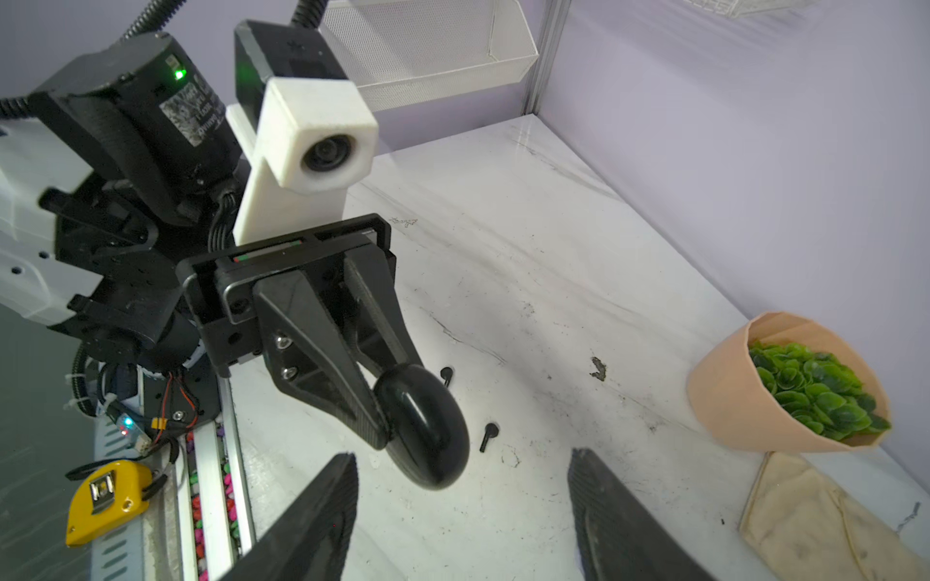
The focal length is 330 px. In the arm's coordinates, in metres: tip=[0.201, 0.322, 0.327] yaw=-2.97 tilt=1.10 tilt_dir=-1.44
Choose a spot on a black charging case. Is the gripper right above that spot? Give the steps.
Black charging case: at (427, 437)
Where the gripper would land: (449, 481)
Offset right in the image ≈ -0.009 m
Offset up in the image ≈ 0.013 m
Image right, in the arm's axes = (cos(yaw), sin(yaw)) = (cos(-2.97), sin(-2.97)) = (-0.985, -0.171)
Image up, in the arm's axes = (-sin(yaw), cos(yaw)) = (0.171, -0.985)
Move = offset right * image right + offset up * image up = -0.009 * (-0.985, -0.171) + 0.013 * (0.171, -0.985) = (0.011, -0.011) m
Target = tip + move = (0.201, 0.322) + (0.011, -0.011) = (0.212, 0.311) m
Length of the move = sqrt(0.011^2 + (-0.011)^2) = 0.016 m
Lined up (within 0.02 m)? 0.016 < 0.02, so yes
